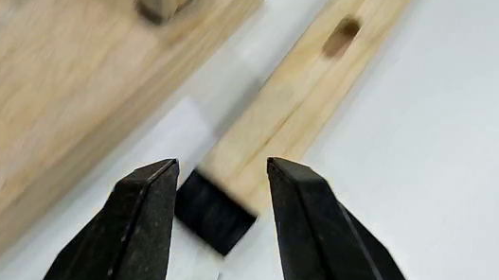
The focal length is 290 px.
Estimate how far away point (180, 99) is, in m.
0.16
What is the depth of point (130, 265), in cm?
6.0
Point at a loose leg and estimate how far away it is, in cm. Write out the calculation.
Position in the image: (323, 85)
Opposite edges: (284, 59), (340, 102)
Span in pixels = √((340 - 284)² + (102 - 59)²) = 71 px
Real span ≈ 3.6 cm
Distance = focal length × real span / span in pixels = 290 × 3.6 / 71 = 14.7 cm
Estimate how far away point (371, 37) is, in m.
0.16
